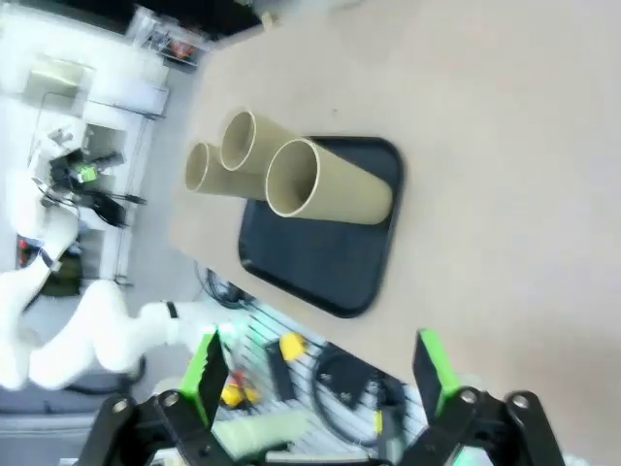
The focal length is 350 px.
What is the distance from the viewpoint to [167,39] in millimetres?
2778

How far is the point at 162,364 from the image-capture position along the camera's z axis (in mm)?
3248

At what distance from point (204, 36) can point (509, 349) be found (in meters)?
3.16

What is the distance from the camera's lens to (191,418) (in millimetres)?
84

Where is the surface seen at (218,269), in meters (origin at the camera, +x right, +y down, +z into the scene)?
(-0.208, 0.058, 0.767)

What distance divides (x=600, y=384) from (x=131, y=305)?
14.684 ft

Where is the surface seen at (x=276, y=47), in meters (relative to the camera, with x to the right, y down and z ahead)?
(-0.079, -0.434, 0.692)

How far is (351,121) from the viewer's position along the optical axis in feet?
1.74

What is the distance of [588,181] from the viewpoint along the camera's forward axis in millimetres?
288

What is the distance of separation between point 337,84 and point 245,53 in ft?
1.20

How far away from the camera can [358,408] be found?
63.6 centimetres

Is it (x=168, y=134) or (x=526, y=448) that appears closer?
(x=526, y=448)

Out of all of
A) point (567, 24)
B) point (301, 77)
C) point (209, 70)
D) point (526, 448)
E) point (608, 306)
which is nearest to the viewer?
point (526, 448)

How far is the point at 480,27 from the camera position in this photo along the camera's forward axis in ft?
1.25

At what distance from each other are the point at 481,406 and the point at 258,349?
836 mm

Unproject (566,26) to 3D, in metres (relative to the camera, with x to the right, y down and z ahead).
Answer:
(0.320, -0.273, 0.295)

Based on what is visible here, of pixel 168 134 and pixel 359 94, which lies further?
pixel 168 134

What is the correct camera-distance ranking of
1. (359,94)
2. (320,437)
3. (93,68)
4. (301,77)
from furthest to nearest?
(93,68) → (320,437) → (301,77) → (359,94)

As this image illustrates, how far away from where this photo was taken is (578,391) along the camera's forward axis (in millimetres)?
271

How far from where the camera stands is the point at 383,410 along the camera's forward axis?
56.0cm

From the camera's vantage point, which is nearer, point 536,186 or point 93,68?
point 536,186

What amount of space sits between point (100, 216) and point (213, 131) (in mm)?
3514

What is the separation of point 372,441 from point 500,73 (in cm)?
66.1
